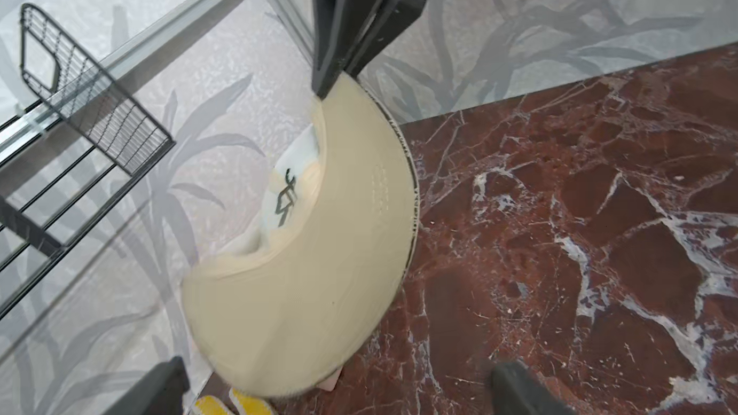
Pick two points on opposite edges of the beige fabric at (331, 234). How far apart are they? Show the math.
True size ≈ 15.9 cm
Opposite edges: (223, 378), (402, 140)
Size in pixels = √((402 - 223)² + (378 - 140)²) = 298 px
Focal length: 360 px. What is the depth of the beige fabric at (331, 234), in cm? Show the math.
Depth = focal length · true size / size in pixels = 360 · 15.9 / 298 = 19.2 cm
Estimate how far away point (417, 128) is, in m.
0.684
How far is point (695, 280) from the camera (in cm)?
28.2
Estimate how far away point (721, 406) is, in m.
0.231
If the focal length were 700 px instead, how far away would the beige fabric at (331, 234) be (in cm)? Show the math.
Depth = focal length · true size / size in pixels = 700 · 15.9 / 298 = 37.3 cm
